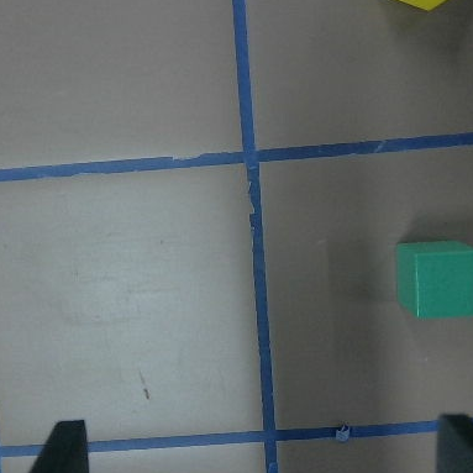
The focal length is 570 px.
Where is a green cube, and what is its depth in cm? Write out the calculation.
Location: (439, 278)
Endpoints: (440, 241), (440, 318)
Size in pixels = 318 - 241 = 77 px
Actual size ~ 6.0 cm
Distance from the camera = focal length * actual size / size in pixels = 570 * 6.0 / 77 = 44.4 cm
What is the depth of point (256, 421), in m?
0.487
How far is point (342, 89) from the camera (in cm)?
45.1
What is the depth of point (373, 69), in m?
0.449
